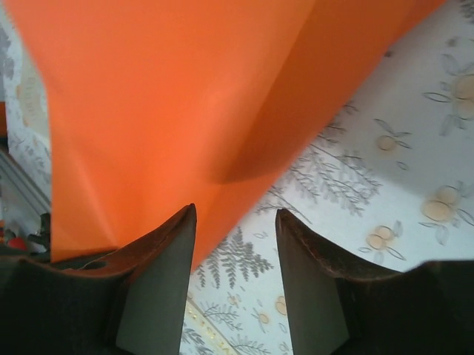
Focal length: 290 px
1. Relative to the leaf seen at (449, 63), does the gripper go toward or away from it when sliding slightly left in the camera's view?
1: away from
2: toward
1
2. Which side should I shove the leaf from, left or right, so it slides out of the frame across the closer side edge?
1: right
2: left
2
